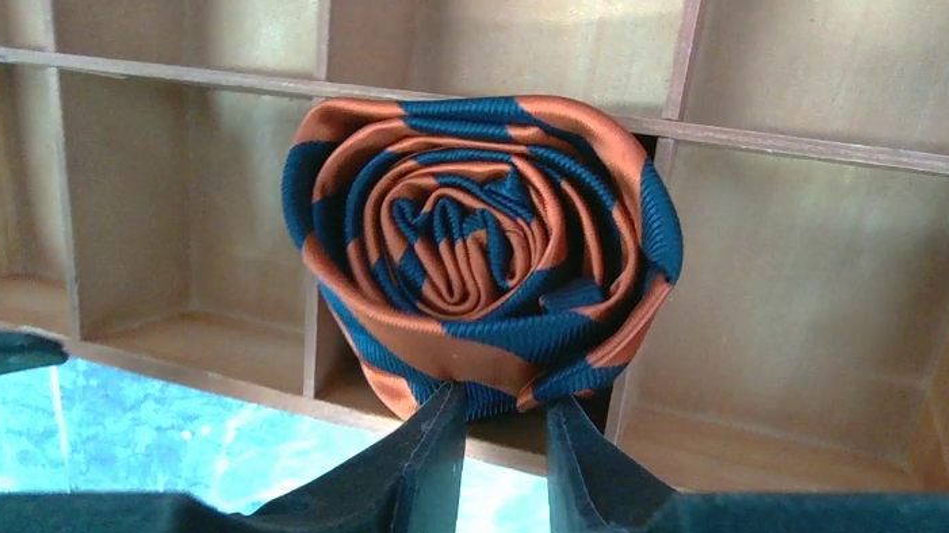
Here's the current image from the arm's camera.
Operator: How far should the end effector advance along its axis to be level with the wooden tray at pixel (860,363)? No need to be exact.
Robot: Approximately 18 mm.
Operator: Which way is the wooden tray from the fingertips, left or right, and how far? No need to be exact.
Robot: Right 102 mm.
